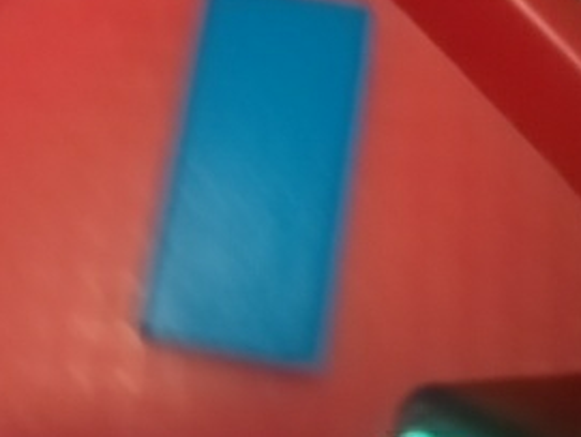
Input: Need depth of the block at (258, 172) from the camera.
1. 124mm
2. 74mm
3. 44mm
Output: 1
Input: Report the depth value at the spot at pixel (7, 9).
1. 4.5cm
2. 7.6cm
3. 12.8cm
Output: 3
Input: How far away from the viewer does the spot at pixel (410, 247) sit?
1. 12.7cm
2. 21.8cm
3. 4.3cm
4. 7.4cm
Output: 1
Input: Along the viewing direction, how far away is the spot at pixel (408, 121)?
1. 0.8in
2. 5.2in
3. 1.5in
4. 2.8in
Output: 2
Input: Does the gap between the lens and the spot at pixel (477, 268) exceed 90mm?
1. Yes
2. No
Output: 1
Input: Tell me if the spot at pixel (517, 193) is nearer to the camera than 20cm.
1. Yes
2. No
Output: 1
